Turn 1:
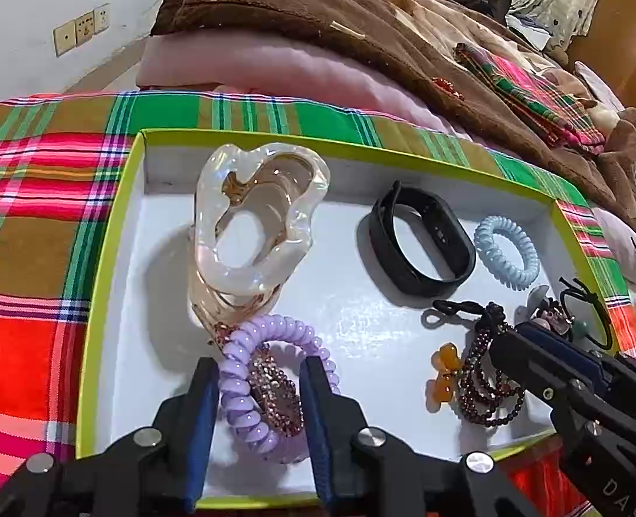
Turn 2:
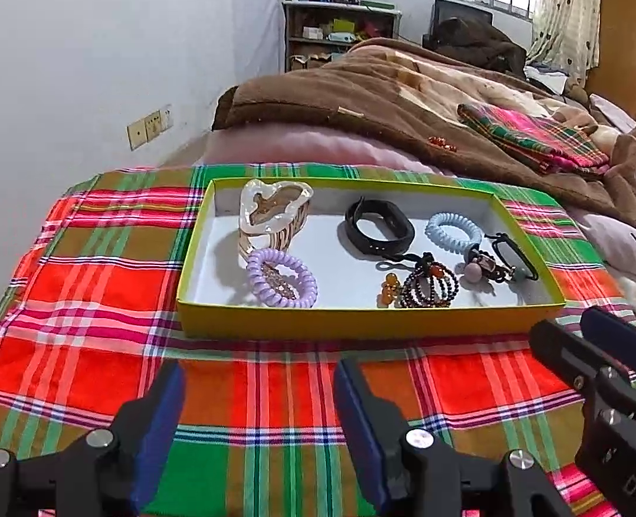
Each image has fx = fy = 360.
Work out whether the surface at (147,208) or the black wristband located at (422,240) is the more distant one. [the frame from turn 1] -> The black wristband located at (422,240), by depth.
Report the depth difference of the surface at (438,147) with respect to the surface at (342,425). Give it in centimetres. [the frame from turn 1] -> Just about 18.0 cm.
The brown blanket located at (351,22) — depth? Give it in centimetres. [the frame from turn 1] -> The brown blanket located at (351,22) sits about 37.6 cm away.
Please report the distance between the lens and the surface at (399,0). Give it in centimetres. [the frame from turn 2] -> 204.9 cm, roughly.
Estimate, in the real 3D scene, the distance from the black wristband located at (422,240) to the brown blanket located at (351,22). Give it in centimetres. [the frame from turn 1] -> About 32.8 cm.
